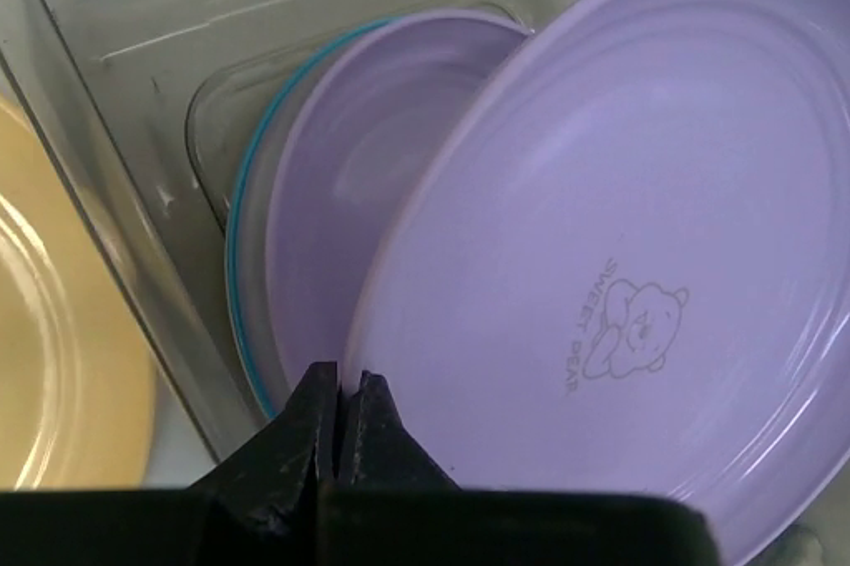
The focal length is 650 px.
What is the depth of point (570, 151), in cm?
14.4
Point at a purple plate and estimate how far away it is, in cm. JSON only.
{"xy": [369, 130], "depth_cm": 23.5}
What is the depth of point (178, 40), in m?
0.22
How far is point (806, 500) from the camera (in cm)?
21.3
